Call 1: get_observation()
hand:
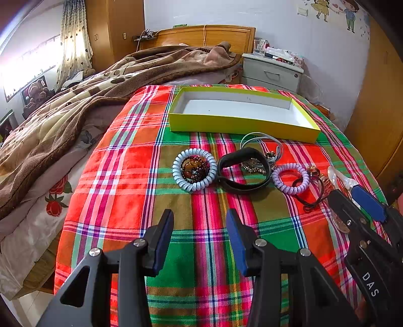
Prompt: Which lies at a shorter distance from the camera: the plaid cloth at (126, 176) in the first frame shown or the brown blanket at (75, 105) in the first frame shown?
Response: plaid cloth

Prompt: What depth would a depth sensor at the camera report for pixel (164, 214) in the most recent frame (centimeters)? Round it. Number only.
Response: 11

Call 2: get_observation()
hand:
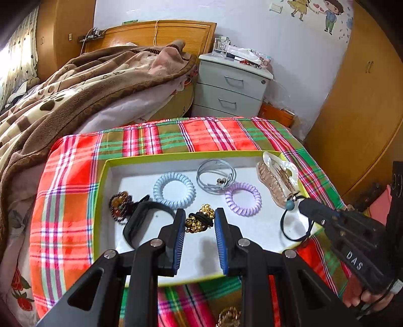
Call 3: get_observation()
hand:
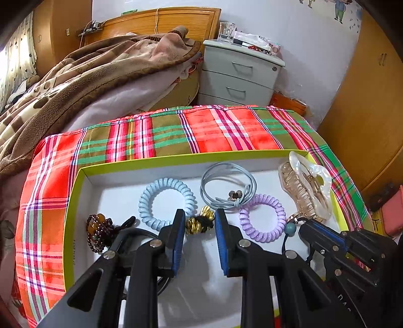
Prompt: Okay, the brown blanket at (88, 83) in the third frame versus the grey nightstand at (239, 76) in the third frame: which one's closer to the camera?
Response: brown blanket

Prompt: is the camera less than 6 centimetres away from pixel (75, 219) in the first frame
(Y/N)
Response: N

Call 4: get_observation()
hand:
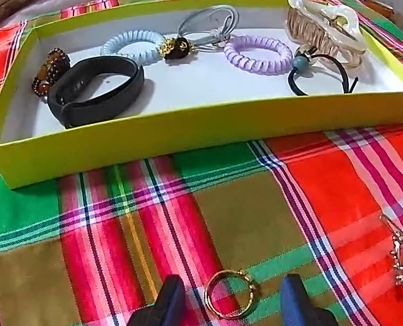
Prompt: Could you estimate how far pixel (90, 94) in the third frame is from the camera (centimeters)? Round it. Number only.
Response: 28

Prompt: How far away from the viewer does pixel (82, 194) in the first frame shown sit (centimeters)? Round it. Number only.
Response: 16

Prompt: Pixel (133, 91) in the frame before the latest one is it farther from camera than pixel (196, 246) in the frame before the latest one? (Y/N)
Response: Y

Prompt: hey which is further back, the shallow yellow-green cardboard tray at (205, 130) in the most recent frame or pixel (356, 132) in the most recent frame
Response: pixel (356, 132) in the most recent frame

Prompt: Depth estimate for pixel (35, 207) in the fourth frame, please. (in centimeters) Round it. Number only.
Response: 14

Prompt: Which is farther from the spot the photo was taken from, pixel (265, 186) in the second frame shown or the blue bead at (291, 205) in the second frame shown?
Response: pixel (265, 186) in the second frame shown

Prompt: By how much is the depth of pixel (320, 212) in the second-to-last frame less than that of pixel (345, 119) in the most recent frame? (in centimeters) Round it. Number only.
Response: 6

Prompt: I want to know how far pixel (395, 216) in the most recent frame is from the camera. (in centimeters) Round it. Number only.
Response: 15

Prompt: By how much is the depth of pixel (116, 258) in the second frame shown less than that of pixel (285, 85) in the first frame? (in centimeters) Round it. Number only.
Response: 68

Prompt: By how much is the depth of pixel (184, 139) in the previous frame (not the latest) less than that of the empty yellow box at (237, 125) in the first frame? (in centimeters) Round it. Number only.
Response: 4

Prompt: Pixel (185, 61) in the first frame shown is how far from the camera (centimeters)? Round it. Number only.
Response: 61

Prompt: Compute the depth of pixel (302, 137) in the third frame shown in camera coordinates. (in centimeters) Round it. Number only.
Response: 24

